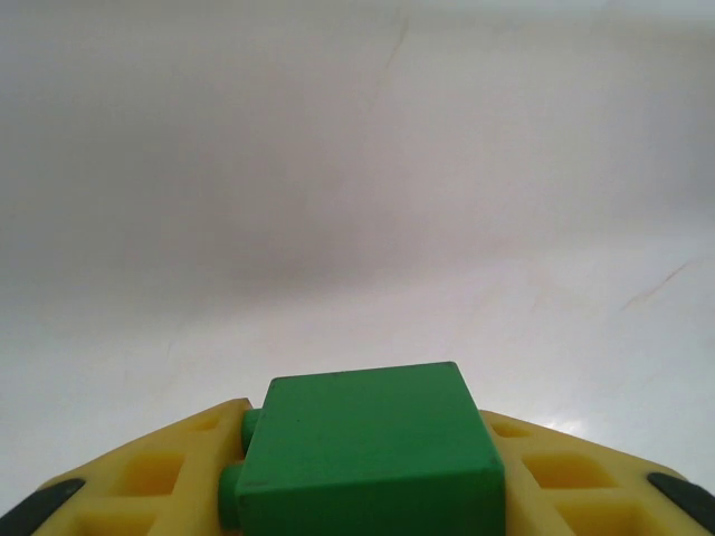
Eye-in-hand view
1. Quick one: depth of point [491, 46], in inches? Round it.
Close to 7 inches.
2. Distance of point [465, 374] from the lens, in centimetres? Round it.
Approximately 18 centimetres.
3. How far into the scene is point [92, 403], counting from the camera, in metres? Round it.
Close to 0.17 metres.
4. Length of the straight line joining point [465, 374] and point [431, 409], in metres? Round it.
Close to 0.12 metres.
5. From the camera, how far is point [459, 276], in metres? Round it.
Roughly 0.18 metres from the viewpoint.
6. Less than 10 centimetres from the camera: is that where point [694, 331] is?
Nope
